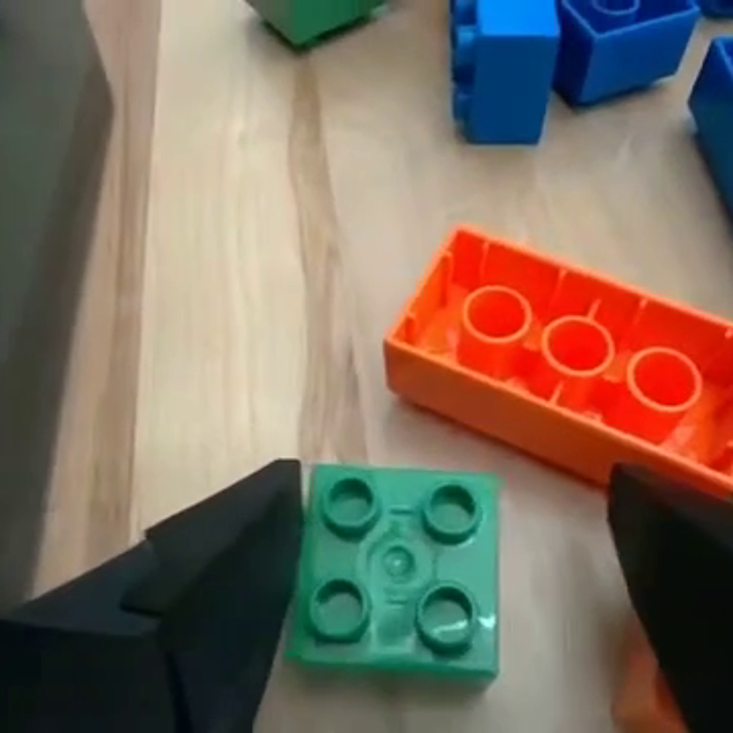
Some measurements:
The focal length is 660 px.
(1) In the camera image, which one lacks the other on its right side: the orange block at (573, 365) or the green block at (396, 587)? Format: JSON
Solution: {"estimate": "the orange block"}
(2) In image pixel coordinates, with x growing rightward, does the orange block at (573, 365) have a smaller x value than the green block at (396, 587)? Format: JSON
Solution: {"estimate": "no"}
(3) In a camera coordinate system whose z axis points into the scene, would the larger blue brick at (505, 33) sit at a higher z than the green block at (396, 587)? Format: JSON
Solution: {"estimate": "yes"}
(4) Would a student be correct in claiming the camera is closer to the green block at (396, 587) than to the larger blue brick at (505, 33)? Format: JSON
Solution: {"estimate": "yes"}
